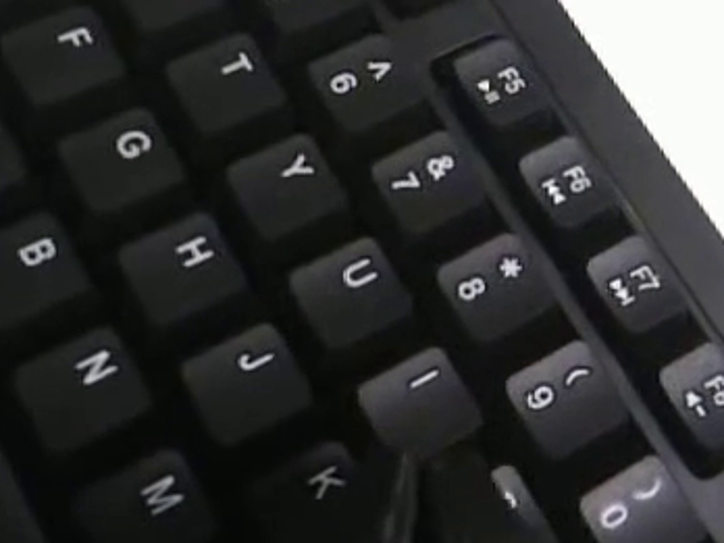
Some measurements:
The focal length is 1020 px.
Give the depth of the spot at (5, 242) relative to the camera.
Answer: 5.7 in
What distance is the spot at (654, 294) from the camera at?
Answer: 6.0 in
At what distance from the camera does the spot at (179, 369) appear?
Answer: 5.6 in
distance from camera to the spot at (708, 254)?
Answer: 6.2 in
